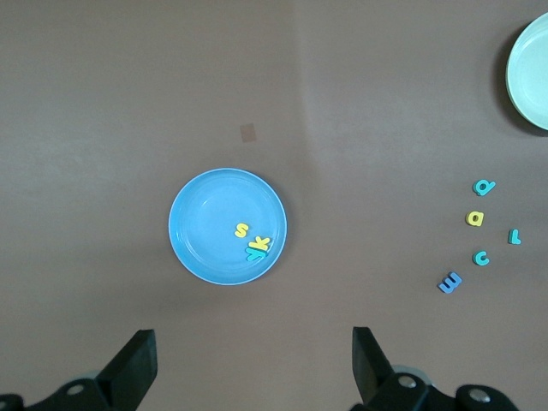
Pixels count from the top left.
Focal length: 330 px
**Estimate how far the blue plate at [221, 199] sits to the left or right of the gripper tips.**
Left: 8.5cm.

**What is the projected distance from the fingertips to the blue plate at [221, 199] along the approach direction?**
41.0cm.

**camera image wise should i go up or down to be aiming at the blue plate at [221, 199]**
Up.

